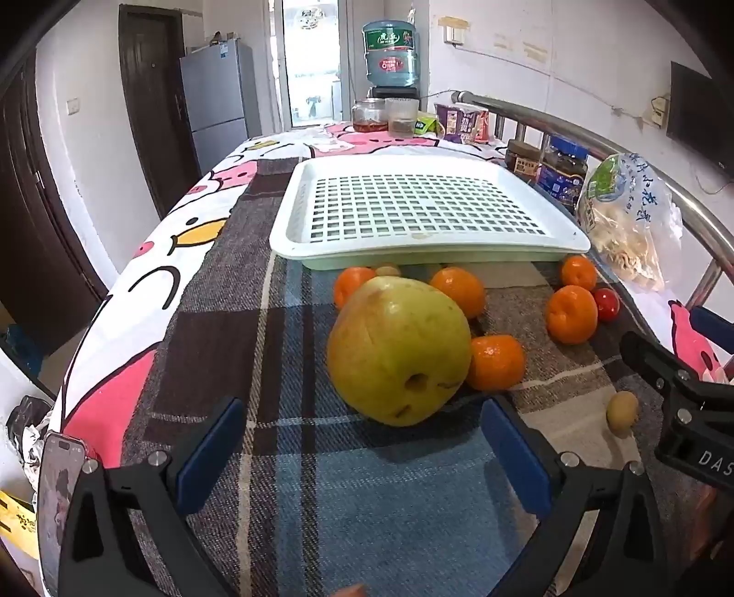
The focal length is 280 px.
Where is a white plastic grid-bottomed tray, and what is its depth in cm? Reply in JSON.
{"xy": [347, 210], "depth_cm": 29.6}
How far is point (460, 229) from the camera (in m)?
0.259
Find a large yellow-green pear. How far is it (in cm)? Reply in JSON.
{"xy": [398, 349], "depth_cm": 11.1}
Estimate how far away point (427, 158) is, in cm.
37.1
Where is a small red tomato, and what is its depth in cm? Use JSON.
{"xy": [605, 303], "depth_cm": 18.1}
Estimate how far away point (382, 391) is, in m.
0.114
